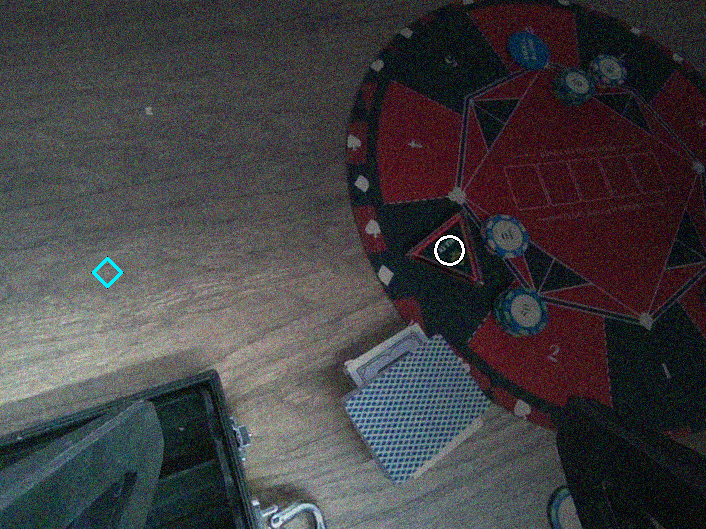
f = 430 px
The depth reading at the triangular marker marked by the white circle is three hundred sixty-nine millimetres.
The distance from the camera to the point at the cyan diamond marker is three hundred fifteen millimetres.
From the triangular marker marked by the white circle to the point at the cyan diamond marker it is two hundred sixty-eight millimetres.
